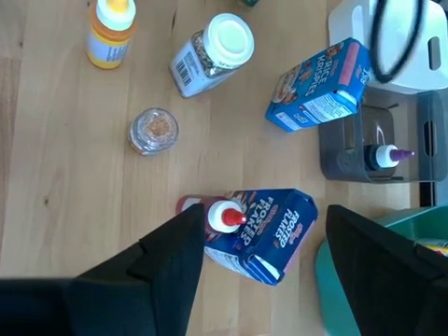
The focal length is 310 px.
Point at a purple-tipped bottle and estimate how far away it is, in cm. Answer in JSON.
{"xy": [385, 155], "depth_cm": 36.9}
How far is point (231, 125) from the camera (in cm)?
37.7
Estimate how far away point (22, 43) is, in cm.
27.6
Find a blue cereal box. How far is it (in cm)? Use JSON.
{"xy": [318, 93], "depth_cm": 32.0}
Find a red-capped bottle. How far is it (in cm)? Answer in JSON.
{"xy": [225, 216], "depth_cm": 25.7}
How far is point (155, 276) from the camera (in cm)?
6.0
